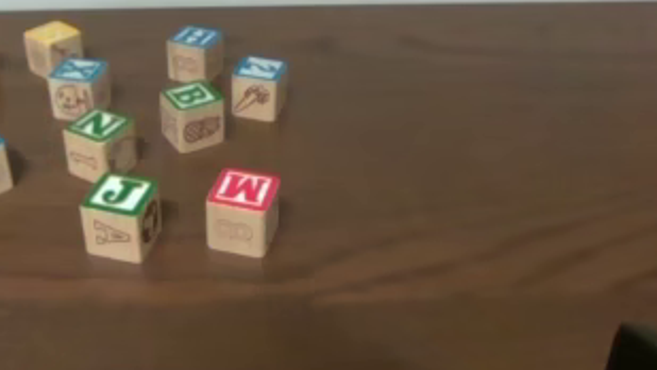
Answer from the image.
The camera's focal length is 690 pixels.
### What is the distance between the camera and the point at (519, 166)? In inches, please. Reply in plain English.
The depth of the point at (519, 166) is 16.8 in.

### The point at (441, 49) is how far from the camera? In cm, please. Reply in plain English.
Seen from the camera, the point at (441, 49) lies at a depth of 55.3 cm.

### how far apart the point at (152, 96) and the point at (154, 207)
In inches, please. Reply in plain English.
A straight line from the point at (152, 96) to the point at (154, 207) would be 6.0 in long.

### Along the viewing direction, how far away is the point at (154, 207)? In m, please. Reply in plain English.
The camera sees the point at (154, 207) at a depth of 0.334 m.

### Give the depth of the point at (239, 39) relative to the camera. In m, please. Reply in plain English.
From the viewpoint of this photo, the point at (239, 39) is 0.545 m away.

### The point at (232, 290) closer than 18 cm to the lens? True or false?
False

